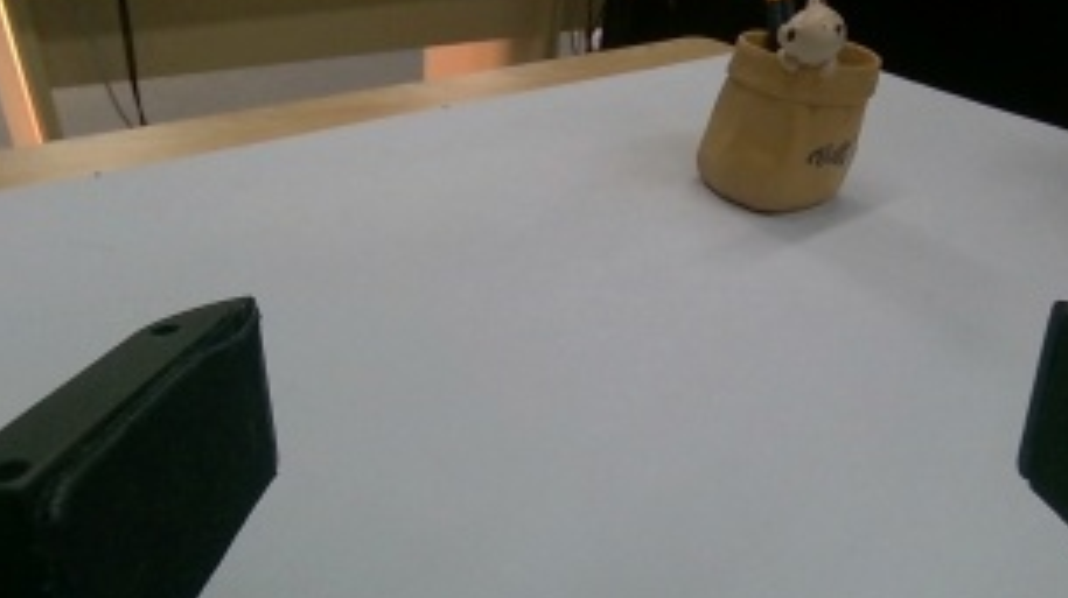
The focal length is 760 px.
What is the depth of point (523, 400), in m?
0.254
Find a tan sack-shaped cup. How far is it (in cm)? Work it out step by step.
Pixel: (775, 152)
Opposite edges: (720, 98), (856, 144)
Size in pixels = √((856 - 720)² + (144 - 98)²) = 144 px
True size ≈ 7.4 cm
Depth = focal length × true size / size in pixels = 760 × 7.4 / 144 = 39.1 cm
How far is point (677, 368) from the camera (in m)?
0.278
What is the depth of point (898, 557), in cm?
21.5
